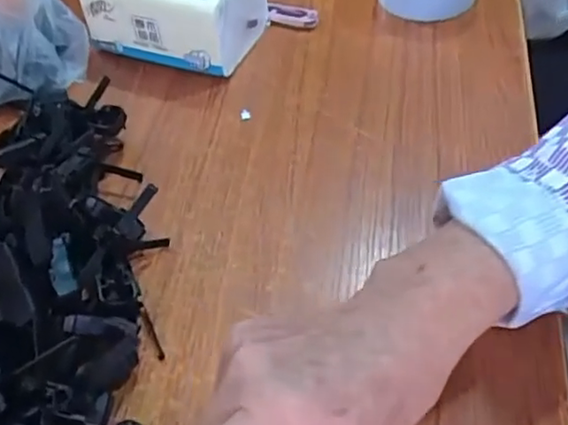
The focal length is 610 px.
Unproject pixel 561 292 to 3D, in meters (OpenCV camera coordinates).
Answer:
(0.128, 0.036, 0.295)

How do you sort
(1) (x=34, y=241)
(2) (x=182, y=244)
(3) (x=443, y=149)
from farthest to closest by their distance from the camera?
(3) (x=443, y=149) → (2) (x=182, y=244) → (1) (x=34, y=241)

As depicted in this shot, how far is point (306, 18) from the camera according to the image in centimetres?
51.9

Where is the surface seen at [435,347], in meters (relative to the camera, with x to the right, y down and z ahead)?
(0.062, 0.056, 0.260)

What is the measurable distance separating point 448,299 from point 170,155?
24.4 centimetres

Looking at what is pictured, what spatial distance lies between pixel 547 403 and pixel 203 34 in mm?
329

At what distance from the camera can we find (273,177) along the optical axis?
1.408ft

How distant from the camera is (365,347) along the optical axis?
25.3 cm

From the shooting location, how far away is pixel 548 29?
663 millimetres

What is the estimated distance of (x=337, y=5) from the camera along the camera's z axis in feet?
1.80

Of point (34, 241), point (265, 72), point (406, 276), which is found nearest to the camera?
point (406, 276)

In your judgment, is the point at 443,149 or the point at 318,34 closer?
the point at 443,149

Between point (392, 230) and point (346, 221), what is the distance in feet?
0.10

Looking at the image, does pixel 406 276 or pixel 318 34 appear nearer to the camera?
pixel 406 276

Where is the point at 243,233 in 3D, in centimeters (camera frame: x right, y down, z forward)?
(-2.7, 1.4, 39.6)

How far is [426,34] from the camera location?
1.665 ft

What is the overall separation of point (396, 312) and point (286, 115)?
0.777 ft

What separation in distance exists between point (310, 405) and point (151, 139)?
0.28m

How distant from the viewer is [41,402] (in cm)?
28.3

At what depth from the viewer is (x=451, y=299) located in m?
0.27

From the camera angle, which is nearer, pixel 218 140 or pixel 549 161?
pixel 549 161

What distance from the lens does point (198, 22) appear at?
0.45m

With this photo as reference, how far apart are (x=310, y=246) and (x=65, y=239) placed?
0.15 metres
